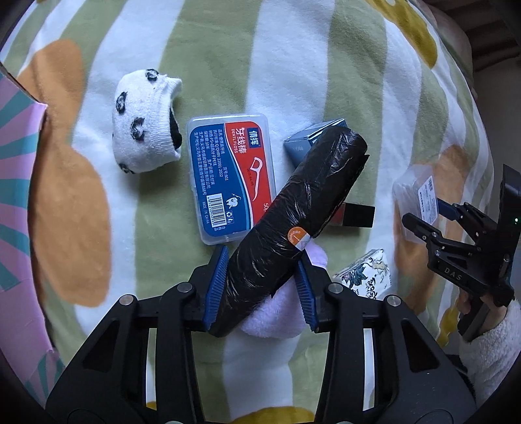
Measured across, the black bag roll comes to 2.7 cm.
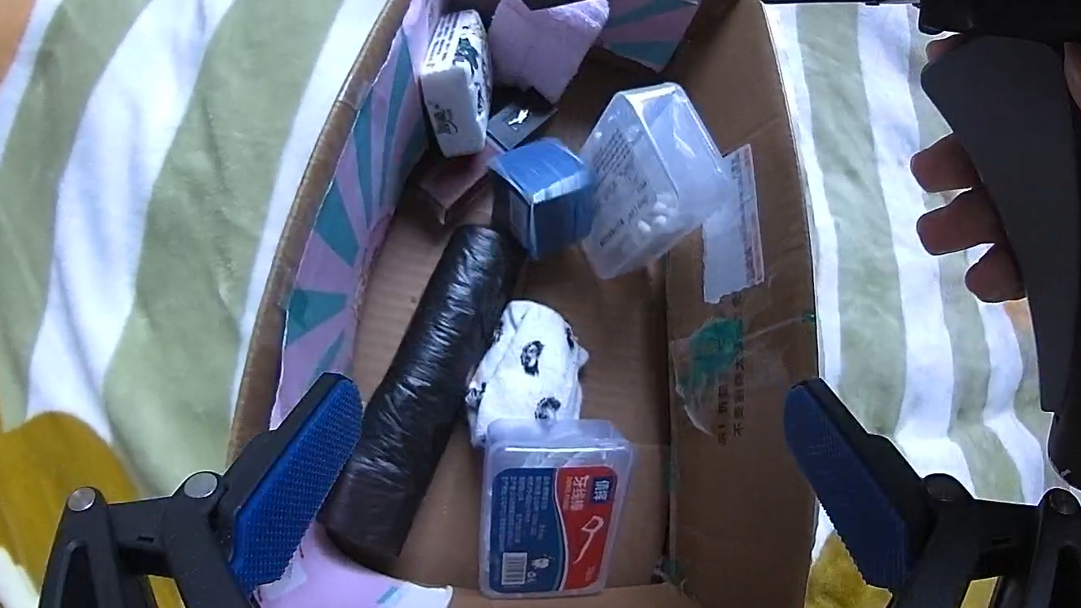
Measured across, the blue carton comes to 4.9 cm.
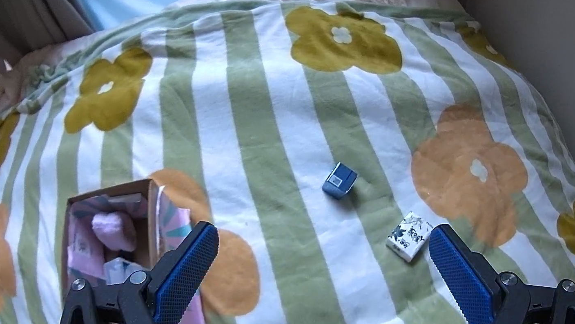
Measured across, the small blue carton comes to 3.5 cm.
